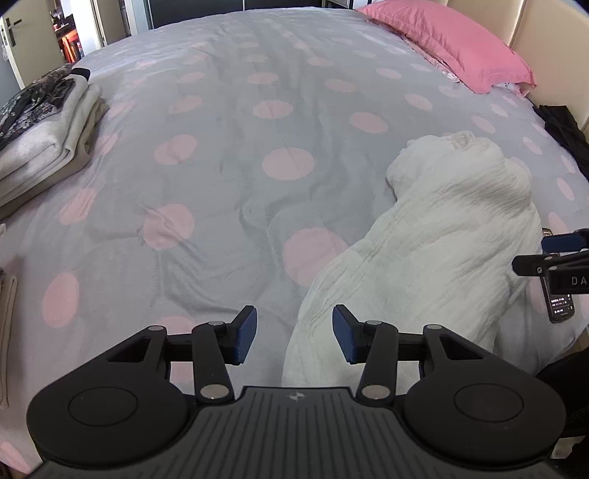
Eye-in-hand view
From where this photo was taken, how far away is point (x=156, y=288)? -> About 10.4 in from the camera.
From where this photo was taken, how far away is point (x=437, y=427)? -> About 1.7 in from the camera.
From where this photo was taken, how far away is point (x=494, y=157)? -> About 10.1 in from the camera.
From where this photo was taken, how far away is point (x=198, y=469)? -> About 1.4 in from the camera.
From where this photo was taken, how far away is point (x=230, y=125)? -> About 16.3 in from the camera.
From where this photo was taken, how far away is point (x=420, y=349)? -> About 3.6 in from the camera.
